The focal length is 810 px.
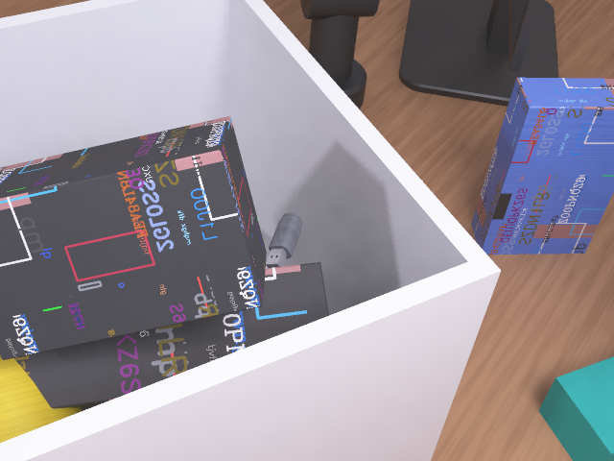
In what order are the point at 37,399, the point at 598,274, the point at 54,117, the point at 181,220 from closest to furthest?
1. the point at 181,220
2. the point at 37,399
3. the point at 54,117
4. the point at 598,274

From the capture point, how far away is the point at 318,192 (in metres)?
0.525

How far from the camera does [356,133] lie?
0.453 meters

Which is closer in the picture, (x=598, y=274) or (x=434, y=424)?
(x=434, y=424)

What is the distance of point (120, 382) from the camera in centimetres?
42.2

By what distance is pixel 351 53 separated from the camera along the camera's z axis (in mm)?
777

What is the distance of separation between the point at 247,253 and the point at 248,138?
251 millimetres

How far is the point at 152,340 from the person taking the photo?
0.430 metres

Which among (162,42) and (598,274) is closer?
(162,42)

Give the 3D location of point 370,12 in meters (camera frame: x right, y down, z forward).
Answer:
(0.058, -0.197, 0.735)

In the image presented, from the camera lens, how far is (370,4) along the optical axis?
2.383ft

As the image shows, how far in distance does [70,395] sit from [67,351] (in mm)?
22

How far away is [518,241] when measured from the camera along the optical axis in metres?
0.686

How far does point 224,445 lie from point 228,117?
160 millimetres

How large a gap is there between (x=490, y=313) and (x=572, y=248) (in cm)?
10.6

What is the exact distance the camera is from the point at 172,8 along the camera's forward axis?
0.544 metres

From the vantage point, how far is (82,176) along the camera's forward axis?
0.366 m

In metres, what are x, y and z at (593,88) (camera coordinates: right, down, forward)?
(0.212, -0.105, 0.601)

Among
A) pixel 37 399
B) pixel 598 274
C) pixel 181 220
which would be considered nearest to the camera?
pixel 181 220

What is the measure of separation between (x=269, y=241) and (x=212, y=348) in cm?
21.4

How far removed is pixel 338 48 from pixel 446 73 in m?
0.154

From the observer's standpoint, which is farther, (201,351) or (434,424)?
(434,424)

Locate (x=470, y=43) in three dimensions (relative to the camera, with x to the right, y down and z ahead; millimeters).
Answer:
(182, -207, 902)
